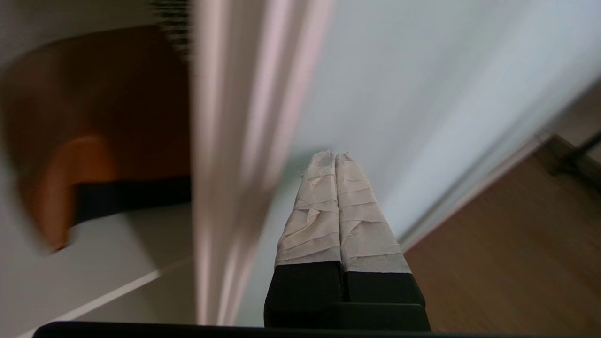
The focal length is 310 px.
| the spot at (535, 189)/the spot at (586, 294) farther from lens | spot at (535, 189) |
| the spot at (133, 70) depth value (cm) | 33.1 |
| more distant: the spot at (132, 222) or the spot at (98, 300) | spot at (132, 222) |
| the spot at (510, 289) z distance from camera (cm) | 113.0 |
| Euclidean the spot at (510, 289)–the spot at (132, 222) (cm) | 131.3 |
